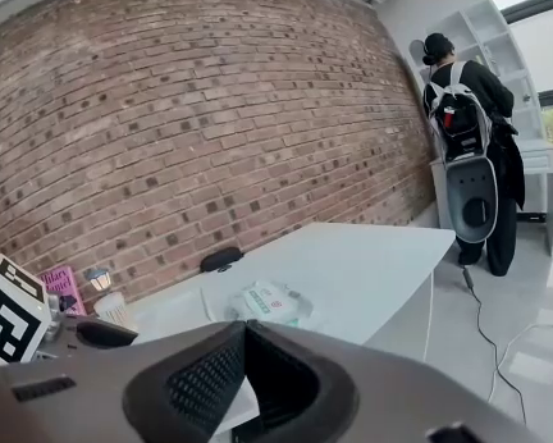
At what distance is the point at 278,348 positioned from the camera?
0.245ft

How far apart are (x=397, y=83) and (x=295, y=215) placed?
1.744 metres

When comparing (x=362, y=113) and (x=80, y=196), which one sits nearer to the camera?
(x=80, y=196)

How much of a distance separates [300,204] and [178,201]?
0.554 m

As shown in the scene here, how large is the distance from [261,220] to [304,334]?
764 mm

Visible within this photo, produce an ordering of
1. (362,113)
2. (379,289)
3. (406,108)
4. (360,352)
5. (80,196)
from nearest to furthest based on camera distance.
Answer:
(360,352)
(379,289)
(80,196)
(362,113)
(406,108)

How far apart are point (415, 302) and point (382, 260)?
0.389 ft

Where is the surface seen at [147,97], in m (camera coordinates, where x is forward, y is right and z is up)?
(0.599, -0.498, 0.508)

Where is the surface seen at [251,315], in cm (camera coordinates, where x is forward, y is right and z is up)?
(29.6, -3.8, -15.4)

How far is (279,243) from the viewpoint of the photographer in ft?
2.554

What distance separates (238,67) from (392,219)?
4.442 ft

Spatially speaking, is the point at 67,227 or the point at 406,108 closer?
the point at 67,227

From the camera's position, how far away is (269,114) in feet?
2.820

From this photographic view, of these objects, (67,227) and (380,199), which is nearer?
(67,227)

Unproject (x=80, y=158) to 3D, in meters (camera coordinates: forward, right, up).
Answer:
(0.484, -0.716, 0.247)

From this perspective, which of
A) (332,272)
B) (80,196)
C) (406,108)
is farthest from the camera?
(406,108)

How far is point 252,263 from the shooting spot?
0.666m

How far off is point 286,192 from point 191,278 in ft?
1.836

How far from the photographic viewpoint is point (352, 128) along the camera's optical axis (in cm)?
113.7

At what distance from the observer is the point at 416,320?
0.385m

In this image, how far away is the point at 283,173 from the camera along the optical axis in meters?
0.896

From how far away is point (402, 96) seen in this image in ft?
4.970

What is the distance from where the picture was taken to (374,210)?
122.5 centimetres
